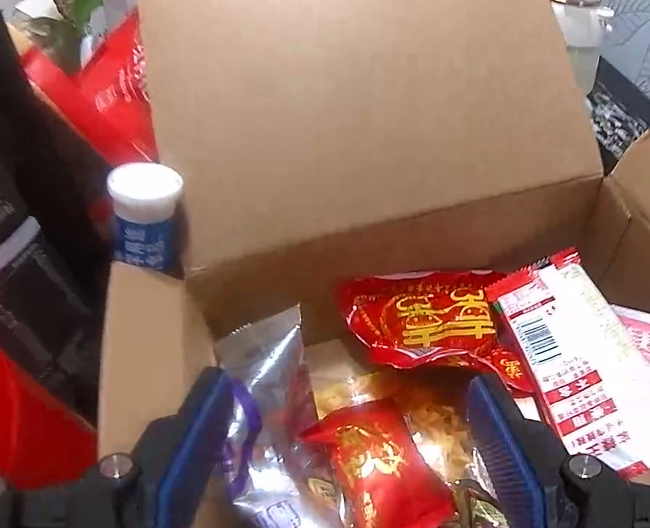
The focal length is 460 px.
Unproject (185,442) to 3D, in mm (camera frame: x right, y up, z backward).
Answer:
(-29, -37, -85)

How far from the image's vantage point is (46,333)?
0.653 feet

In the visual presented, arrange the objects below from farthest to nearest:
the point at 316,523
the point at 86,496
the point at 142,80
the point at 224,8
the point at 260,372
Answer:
the point at 142,80 > the point at 224,8 > the point at 260,372 > the point at 316,523 > the point at 86,496

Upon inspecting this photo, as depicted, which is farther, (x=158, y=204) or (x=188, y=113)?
(x=188, y=113)

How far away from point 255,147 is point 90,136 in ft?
0.26

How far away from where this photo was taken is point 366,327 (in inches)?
9.04

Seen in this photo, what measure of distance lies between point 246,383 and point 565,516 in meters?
0.13

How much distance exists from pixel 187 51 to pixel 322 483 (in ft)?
0.68

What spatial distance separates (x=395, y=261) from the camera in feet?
0.76

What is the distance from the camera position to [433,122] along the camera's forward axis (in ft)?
0.69

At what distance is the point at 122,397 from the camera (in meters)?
0.14

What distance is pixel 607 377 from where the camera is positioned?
0.555 ft

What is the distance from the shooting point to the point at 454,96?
0.684 feet

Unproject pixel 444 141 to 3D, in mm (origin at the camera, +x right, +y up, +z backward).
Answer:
(58, 60, -210)

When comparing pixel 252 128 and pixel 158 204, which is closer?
pixel 158 204

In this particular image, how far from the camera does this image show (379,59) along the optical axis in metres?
0.20

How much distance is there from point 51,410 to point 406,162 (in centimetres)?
19.5

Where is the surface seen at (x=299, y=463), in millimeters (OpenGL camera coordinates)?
(-11, -82, -173)

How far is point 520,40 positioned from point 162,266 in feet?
0.71

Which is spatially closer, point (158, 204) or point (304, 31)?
point (158, 204)

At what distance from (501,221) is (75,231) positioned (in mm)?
219

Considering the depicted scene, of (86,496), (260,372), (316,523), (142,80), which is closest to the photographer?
(86,496)

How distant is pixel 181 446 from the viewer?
0.08 meters
